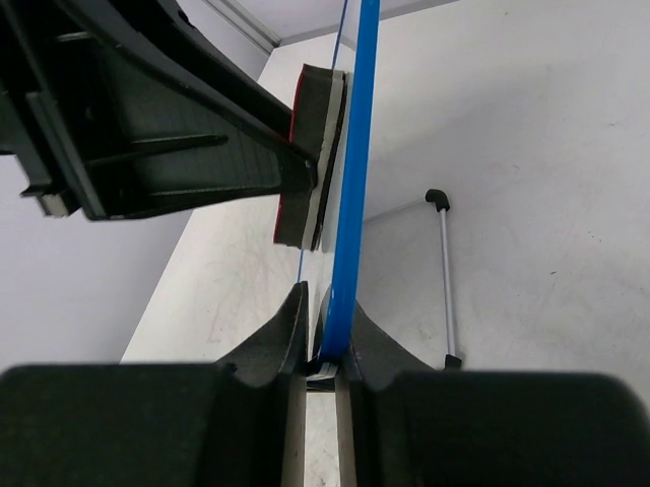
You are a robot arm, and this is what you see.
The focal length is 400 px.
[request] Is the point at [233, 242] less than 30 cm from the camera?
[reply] no
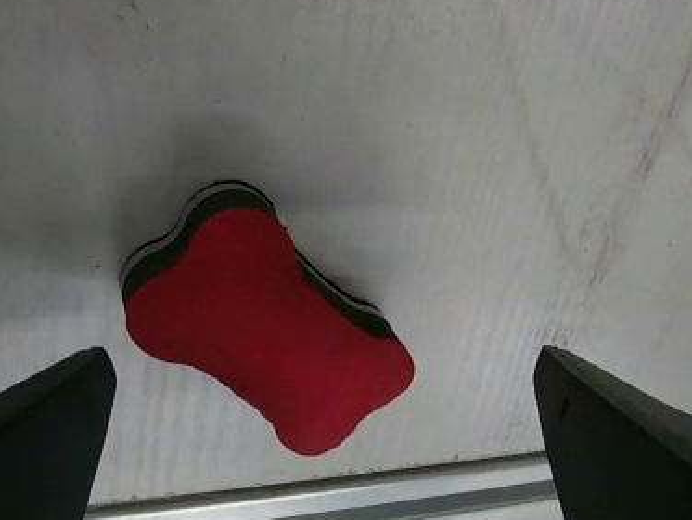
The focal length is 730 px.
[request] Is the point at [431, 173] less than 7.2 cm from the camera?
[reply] no
